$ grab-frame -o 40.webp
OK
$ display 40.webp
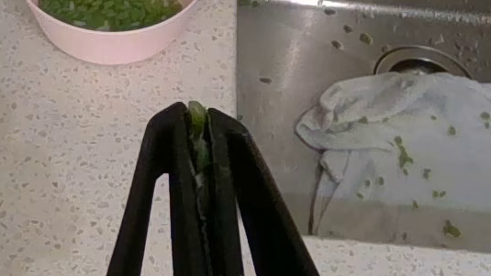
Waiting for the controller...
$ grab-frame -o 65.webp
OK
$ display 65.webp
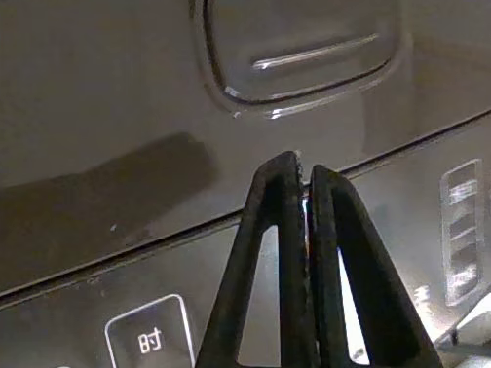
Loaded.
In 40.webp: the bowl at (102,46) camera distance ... 331 mm
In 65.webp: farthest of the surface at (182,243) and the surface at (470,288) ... The surface at (470,288)
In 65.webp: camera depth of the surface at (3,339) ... 125 mm
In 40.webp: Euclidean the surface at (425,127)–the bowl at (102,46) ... 371 mm
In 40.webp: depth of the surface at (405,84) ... 611 mm
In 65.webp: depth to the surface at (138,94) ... 134 mm
